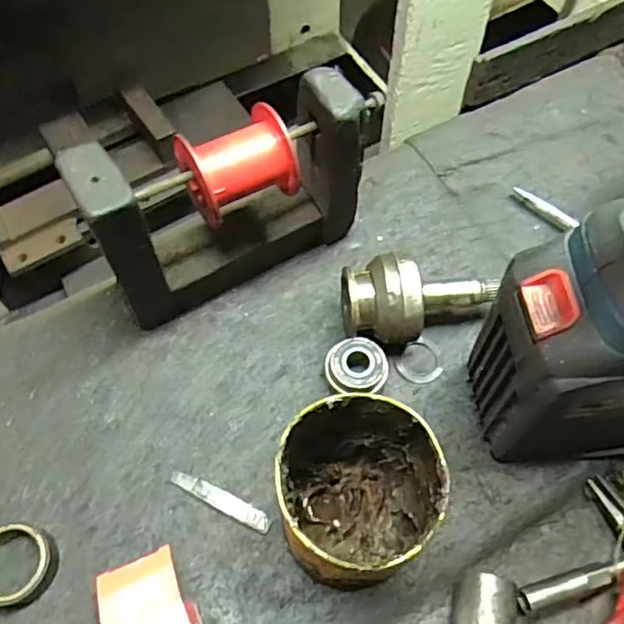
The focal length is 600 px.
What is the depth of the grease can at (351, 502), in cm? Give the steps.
Edge pixels: (361, 392), (361, 587)
Real size: about 9.9 cm
Size in pixels = 587 - 392 = 195 px
Depth = focal length * real size / size in pixels = 600 * 9.9 / 195 = 30.5 cm
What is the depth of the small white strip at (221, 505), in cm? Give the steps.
Edge pixels: (171, 474), (269, 527)
Real size: about 6.6 cm
Size in pixels = sqrt((269 - 171)^2 + (527 - 474)^2) = 111 px
Depth = focal length * real size / size in pixels = 600 * 6.6 / 111 = 35.7 cm
